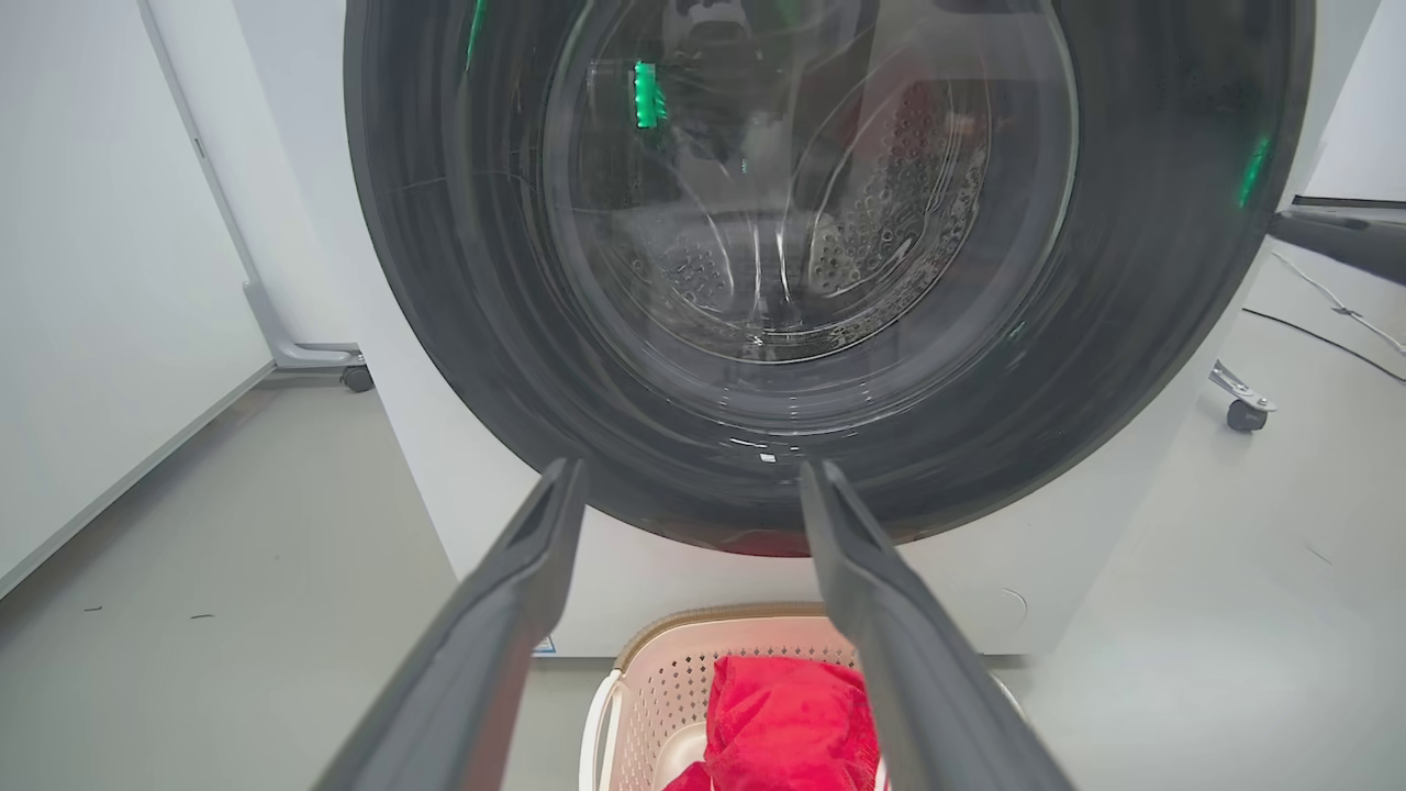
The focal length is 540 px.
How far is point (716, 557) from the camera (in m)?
0.447
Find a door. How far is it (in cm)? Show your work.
Position in the image: (460, 329)
Edge pixels: (387, 279), (1242, 279)
Span in pixels = 1242 - 387 = 855 px
Actual span ≈ 47.1 cm
Distance = focal length × actual span / span in pixels = 540 × 47.1 / 855 = 29.7 cm
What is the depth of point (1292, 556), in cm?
81.6
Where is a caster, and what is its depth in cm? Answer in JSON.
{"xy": [1242, 413], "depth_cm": 95.6}
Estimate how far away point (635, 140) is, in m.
0.310
